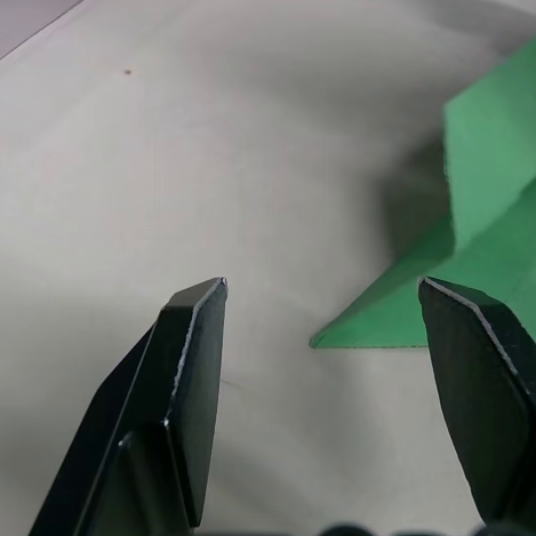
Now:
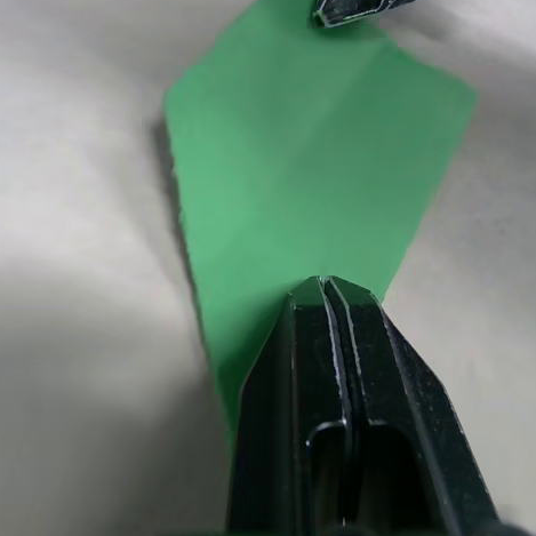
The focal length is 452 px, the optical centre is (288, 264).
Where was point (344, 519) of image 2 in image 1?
on the gripper
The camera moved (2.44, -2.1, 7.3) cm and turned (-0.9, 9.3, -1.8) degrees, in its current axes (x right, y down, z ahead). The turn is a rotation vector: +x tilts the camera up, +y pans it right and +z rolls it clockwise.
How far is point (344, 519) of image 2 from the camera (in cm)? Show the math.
Match in image 1: it moves with the camera, so can't triangulate
Depth by eye: about 6.2 cm
